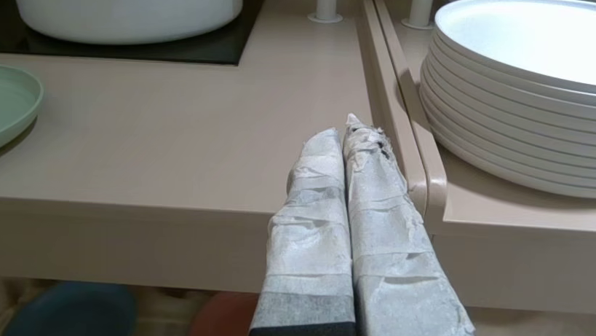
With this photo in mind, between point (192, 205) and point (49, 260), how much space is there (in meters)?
0.131

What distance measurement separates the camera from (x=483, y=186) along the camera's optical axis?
0.328 m

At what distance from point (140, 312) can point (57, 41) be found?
37.4 cm

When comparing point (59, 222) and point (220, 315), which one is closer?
point (59, 222)

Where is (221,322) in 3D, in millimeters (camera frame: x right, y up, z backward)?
(-105, -214, -650)

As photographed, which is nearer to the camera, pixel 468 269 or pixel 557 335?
pixel 468 269

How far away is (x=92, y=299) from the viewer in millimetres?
683

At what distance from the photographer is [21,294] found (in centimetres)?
70.8

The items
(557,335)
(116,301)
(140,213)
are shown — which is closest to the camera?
(140,213)

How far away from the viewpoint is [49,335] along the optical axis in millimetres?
642

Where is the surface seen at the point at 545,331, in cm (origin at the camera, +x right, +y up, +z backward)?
(26.7, -17.6, -49.9)

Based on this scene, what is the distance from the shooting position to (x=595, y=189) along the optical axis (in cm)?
31.2

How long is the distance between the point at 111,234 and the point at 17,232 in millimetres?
69

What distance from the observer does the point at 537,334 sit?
50.3 centimetres

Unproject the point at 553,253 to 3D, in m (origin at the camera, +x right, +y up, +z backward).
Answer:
(0.169, -0.056, -0.305)

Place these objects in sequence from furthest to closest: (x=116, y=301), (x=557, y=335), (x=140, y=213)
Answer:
(x=116, y=301) → (x=557, y=335) → (x=140, y=213)

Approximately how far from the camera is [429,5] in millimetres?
616

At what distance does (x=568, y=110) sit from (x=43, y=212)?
0.342m

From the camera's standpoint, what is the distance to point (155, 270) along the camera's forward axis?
335mm

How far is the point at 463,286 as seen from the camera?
0.322 m

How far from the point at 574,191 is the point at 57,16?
535 mm

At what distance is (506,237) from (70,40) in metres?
0.504
